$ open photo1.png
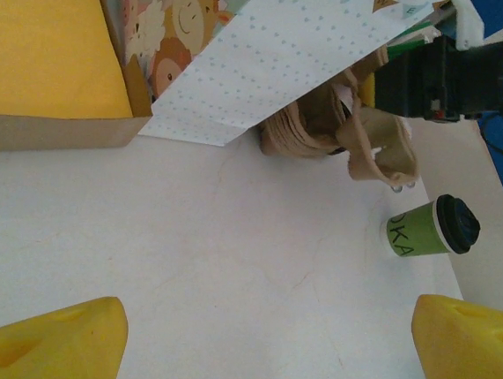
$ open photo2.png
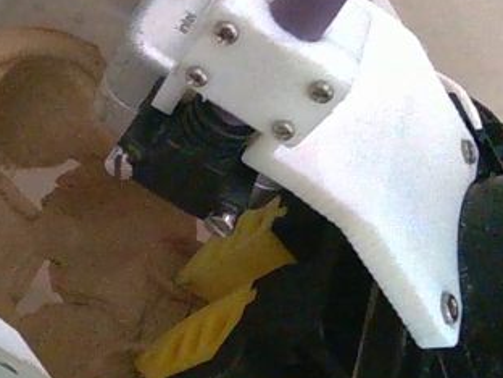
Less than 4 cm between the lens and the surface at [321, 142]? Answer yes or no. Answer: no
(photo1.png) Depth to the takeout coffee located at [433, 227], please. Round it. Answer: 48 cm
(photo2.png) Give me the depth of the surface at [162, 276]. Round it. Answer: 21 cm
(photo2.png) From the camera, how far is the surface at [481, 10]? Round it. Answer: 74 cm
